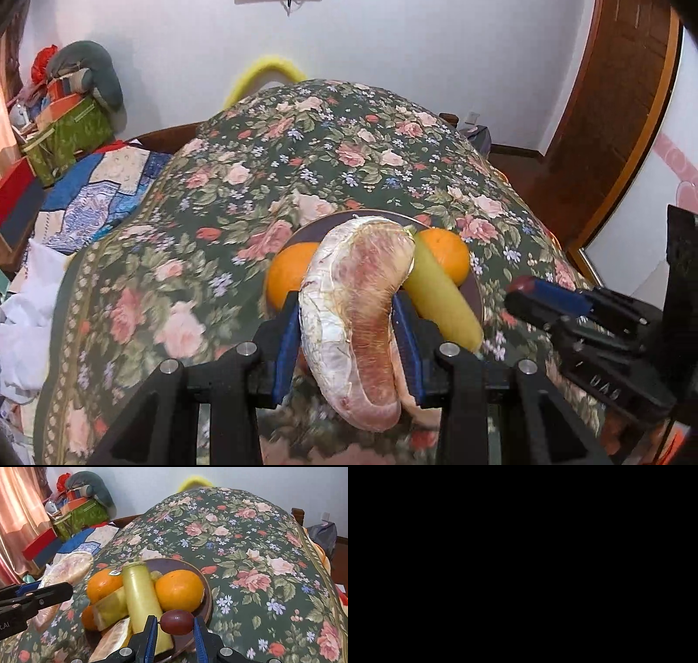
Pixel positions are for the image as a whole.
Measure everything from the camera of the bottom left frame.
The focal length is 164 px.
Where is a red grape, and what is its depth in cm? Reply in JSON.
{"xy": [177, 622], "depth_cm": 11.4}
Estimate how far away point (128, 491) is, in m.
1.39
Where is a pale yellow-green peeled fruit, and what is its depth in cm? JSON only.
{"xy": [142, 599], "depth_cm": 16.8}
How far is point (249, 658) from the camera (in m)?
0.15
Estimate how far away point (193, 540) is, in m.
0.36
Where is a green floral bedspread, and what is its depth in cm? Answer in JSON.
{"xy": [257, 554], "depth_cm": 27.6}
